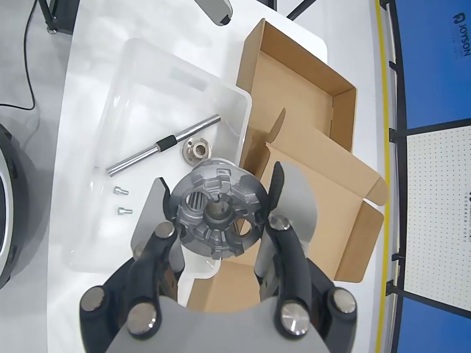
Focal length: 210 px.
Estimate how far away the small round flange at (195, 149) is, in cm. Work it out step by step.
Real size ≈ 5.4 cm
Edge pixels: (182, 157), (208, 143)
Apparent size = √((208 − 182)² + (157 − 143)²) = 30 px
Distance from the camera = focal length × real size / apparent size = 210 × 5.4 / 30 = 37.8 cm
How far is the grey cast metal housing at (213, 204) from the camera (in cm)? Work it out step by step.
Real size ≈ 5.3 cm
Edge pixels: (186, 175), (251, 245)
Apparent size = √((251 − 186)² + (245 − 175)²) = 96 px
Distance from the camera = focal length × real size / apparent size = 210 × 5.3 / 96 = 11.6 cm
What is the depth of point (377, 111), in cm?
185.8
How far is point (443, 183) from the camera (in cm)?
148.6
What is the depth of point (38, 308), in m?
0.740
